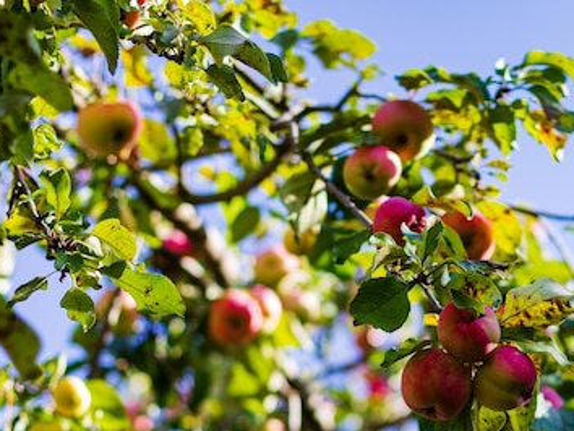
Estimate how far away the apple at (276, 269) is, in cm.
274.7
